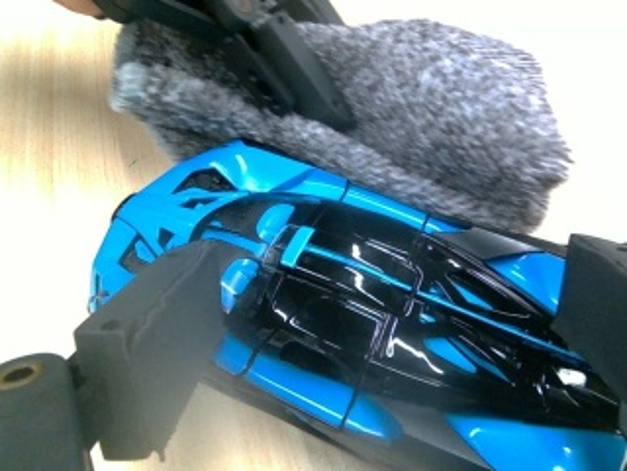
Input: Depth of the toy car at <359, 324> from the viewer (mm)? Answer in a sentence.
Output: The toy car at <359, 324> sits 85 mm from the camera.
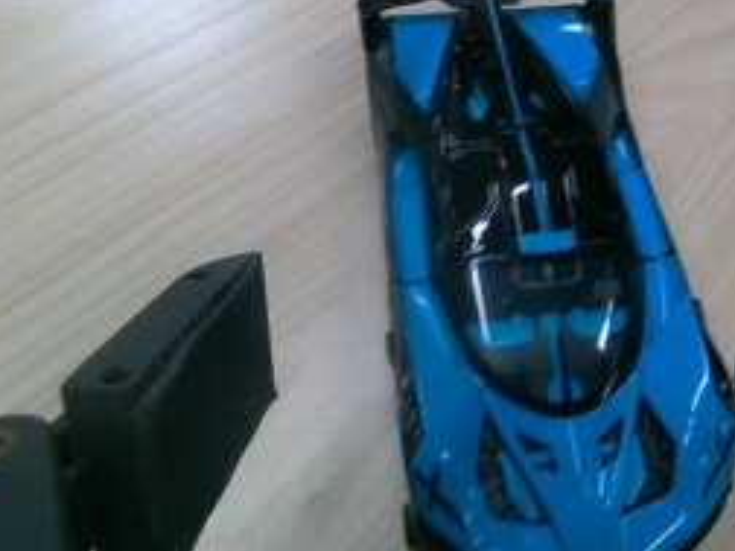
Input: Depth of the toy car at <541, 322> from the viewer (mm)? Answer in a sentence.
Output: The toy car at <541, 322> sits 127 mm from the camera.
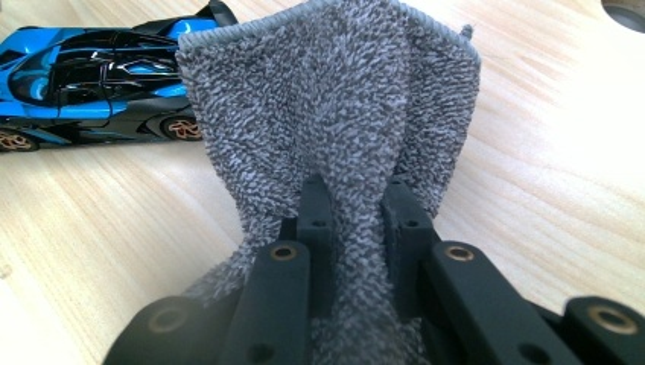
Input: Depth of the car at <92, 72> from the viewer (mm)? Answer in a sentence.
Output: The car at <92, 72> sits 157 mm from the camera.
